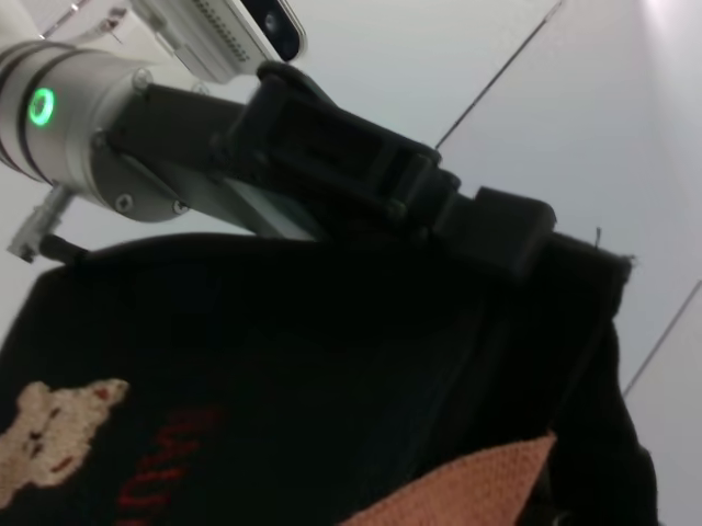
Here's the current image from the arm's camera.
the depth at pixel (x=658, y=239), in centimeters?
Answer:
59.4 centimeters, roughly.
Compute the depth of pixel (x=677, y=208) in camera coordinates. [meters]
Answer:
Estimated at 0.605 meters.
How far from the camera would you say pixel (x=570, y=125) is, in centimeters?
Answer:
The depth is 71.9 centimeters.
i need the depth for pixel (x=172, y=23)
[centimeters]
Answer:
26.2 centimeters or so.
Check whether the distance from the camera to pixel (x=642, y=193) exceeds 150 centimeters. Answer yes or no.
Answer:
no
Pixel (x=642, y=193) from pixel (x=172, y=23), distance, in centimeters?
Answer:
roughly 50.1 centimeters
